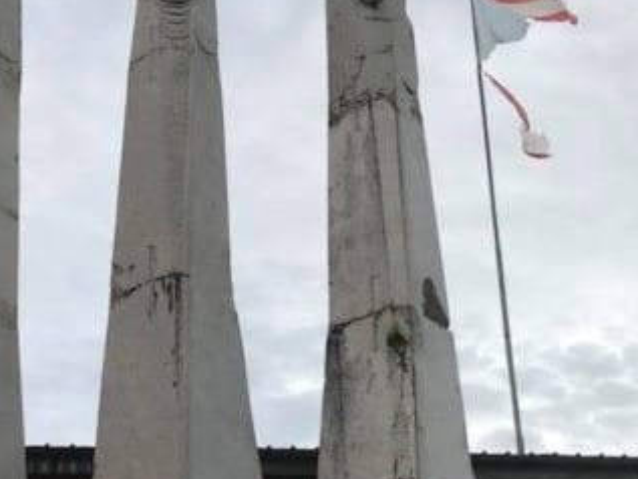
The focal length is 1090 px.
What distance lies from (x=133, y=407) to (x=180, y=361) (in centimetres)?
82

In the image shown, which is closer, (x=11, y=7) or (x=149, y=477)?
(x=149, y=477)

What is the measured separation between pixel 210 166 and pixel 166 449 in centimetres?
418

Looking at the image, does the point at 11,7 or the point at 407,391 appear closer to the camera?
the point at 407,391

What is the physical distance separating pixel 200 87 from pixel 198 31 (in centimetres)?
98

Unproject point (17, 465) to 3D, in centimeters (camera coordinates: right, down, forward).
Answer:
(-381, 285, 1334)

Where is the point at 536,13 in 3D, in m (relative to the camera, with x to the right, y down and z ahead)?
(4.66, -4.85, 24.83)

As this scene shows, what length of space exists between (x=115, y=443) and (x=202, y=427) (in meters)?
1.11

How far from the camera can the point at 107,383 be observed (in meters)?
13.7

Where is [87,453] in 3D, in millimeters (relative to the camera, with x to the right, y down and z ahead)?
(-3171, 2927, 14568)

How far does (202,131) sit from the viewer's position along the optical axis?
49.9ft

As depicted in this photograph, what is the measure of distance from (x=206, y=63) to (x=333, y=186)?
2.68 metres

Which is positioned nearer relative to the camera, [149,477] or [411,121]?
[149,477]

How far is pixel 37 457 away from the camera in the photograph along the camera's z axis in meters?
14.5

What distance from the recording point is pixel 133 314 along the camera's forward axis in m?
14.0

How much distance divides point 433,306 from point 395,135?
2.44m

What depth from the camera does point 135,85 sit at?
15577mm

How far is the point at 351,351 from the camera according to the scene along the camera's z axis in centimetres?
1383

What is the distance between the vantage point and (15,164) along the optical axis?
1505 cm

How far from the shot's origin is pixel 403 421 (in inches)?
518

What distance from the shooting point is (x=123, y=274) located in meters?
14.4
